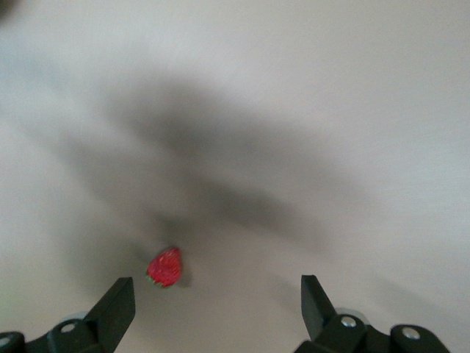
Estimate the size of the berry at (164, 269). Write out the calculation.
Real span ~ 3.6 cm
Edges: (153, 282), (180, 254)
Span in the image = sqrt((180 - 153)**2 + (282 - 254)**2) = 39 px
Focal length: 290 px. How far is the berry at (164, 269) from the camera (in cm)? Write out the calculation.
Distance from the camera = focal length * real span / span in the image = 290 * 3.6 / 39 = 26.8 cm
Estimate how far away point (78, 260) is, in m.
0.330
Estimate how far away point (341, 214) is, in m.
0.226
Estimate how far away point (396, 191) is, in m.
0.211
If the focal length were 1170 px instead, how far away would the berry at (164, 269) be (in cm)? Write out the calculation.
Distance from the camera = focal length * real span / span in the image = 1170 * 3.6 / 39 = 108.0 cm
